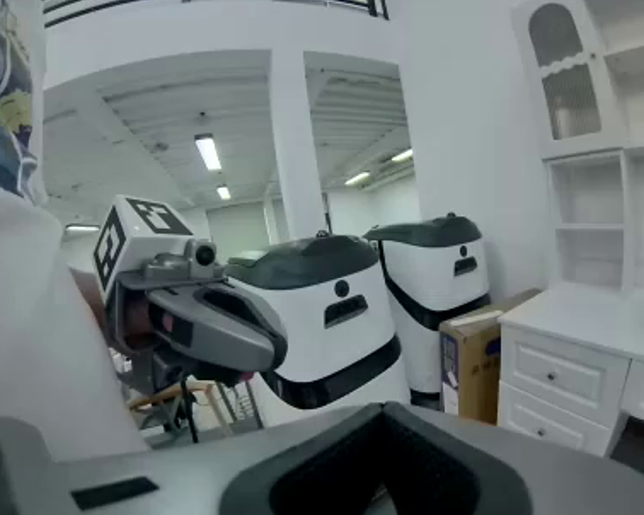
Which would the camera see as farther away: point (273, 171) or point (319, 109)? Answer in a sentence. -> Point (273, 171) is deeper.
Which object, point (215, 222) or point (331, 278), has more distance to the camera? Tell me briefly. -> point (215, 222)
Let me know whether point (338, 191) is farther from the camera than 9.2 feet. Answer yes or no. -> yes
Check whether the distance from the camera to point (191, 268) is below 0.41 feet. Answer yes or no. -> no
